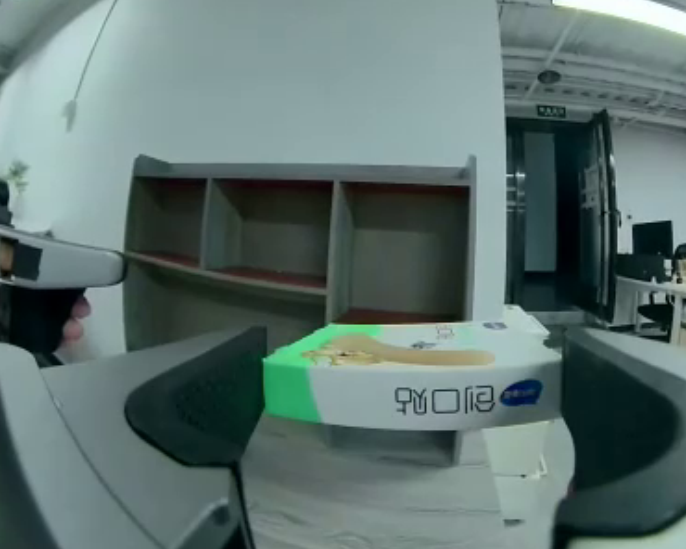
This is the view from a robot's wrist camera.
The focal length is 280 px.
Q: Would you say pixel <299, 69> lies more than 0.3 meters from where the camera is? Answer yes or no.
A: Yes.
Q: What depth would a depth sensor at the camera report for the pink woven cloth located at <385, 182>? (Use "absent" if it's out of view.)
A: absent
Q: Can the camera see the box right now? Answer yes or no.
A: Yes.
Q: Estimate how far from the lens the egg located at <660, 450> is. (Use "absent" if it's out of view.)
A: absent
